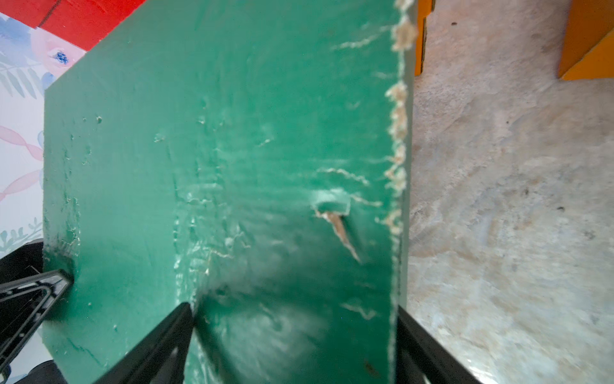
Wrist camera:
(1) The scratched lid at (232, 149) nearer to the lens than the spot at pixel (101, 184)?
[a] Yes
[b] No
Solution: a
(2) The spot at pixel (134, 281) vs the spot at pixel (170, 328), which is nearer the lens?
[a] the spot at pixel (134, 281)
[b] the spot at pixel (170, 328)
Solution: b
(3) What is the distance between the camera and the spot at pixel (477, 322)?
[a] 18 cm
[b] 7 cm
[c] 11 cm
Solution: a
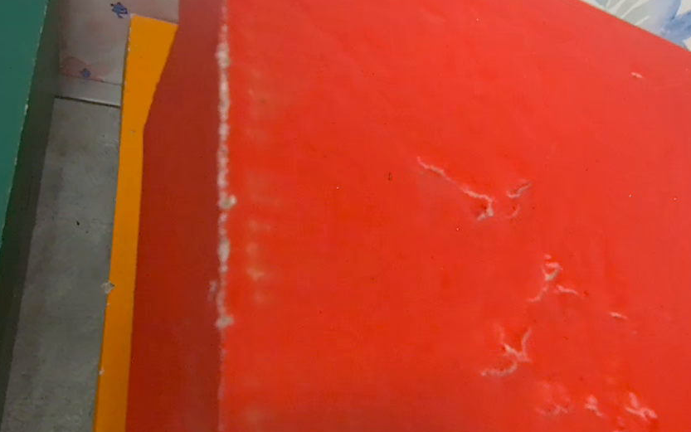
(4) The spot at pixel (639, 283) nearer to the lens than the spot at pixel (413, 304)?
[a] No
[b] Yes
Solution: a
(5) The spot at pixel (260, 358) vs the spot at pixel (566, 371), which is nearer the lens?
[a] the spot at pixel (566, 371)
[b] the spot at pixel (260, 358)
Solution: b
(6) What is the distance between the camera and the spot at pixel (575, 424)?
[a] 19 cm
[b] 60 cm
[c] 34 cm
[d] 11 cm
Solution: d
